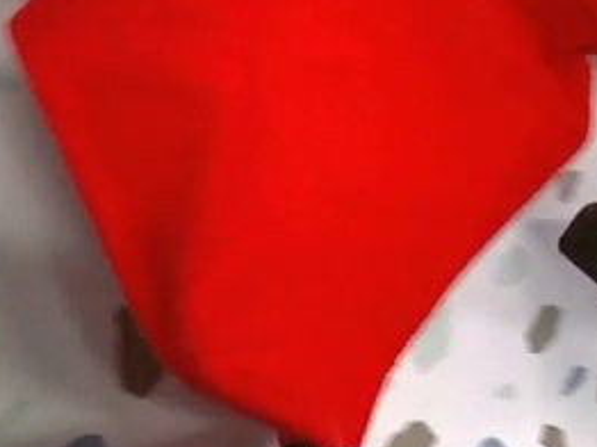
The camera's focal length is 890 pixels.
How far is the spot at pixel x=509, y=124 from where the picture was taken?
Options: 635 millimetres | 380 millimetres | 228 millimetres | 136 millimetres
228 millimetres
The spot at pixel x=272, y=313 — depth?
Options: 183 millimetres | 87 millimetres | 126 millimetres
183 millimetres
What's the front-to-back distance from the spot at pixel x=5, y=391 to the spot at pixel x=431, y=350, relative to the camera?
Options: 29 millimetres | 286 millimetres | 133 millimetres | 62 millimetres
62 millimetres
